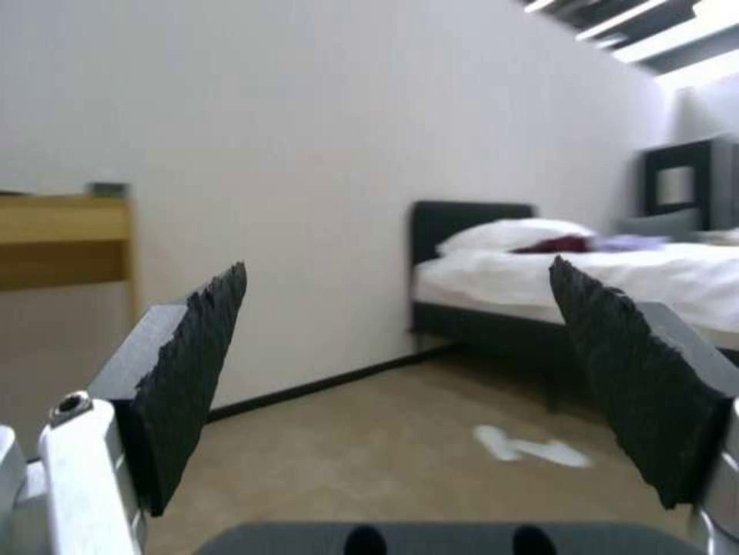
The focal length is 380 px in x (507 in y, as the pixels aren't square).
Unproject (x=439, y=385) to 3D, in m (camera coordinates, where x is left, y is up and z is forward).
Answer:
(-0.418, -0.489, 2.248)

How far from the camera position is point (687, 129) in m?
5.278

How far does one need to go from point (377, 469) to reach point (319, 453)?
0.280 metres

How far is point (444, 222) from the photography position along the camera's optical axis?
2.700 meters

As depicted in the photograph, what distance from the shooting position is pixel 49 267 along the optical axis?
1389 millimetres

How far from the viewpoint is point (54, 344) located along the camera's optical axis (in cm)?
155.3

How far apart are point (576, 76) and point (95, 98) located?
4.009 m

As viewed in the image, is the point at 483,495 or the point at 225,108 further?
the point at 225,108

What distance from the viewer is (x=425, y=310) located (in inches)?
98.25

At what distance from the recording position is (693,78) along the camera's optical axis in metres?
5.142

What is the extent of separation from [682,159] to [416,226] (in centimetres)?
356.0

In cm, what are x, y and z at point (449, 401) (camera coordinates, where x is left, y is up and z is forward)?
(-42.7, -50.5, 200.5)

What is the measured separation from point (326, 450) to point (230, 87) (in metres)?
1.428

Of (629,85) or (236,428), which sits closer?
(236,428)

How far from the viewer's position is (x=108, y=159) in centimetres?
163.3

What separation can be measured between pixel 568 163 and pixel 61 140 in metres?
3.927

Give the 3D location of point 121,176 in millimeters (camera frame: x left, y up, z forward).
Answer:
(1116, 339, 1661)

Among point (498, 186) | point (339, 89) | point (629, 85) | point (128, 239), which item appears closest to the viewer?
point (128, 239)

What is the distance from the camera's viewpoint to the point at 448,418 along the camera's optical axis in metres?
1.816

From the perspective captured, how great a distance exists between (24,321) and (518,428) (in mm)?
2118

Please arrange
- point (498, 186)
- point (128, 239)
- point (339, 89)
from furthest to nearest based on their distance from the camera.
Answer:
point (498, 186) → point (339, 89) → point (128, 239)

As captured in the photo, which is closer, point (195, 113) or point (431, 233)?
point (195, 113)

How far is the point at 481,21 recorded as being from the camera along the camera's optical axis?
292.4 cm
